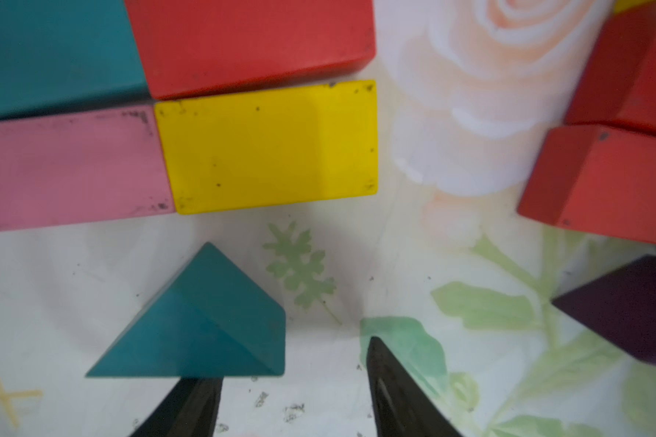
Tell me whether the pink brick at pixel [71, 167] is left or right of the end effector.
Measured against the claw, the pink brick at pixel [71, 167] lies left.
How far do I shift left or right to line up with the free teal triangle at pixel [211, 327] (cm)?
To be in line with the free teal triangle at pixel [211, 327], the fingertips should slide 2.4 centimetres to the left.
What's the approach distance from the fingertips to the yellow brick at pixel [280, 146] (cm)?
The yellow brick at pixel [280, 146] lies ahead of the gripper tips, along the gripper axis, by 0.8 centimetres.
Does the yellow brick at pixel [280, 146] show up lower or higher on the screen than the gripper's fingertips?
In the picture, the yellow brick at pixel [280, 146] appears higher than the gripper's fingertips.
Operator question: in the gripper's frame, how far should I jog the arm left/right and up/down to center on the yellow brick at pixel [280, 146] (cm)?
Aligning the claw with the yellow brick at pixel [280, 146] in the gripper's frame takes 0.5 centimetres to the left and 7.2 centimetres up.
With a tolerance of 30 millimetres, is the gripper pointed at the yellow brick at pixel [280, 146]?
nope
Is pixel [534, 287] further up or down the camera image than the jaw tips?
Pixel [534, 287] is further up in the camera image.
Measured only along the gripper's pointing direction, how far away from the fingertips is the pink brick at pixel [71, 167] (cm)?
Measured along the approach axis, the fingertips are short of the pink brick at pixel [71, 167] by 0.5 centimetres.
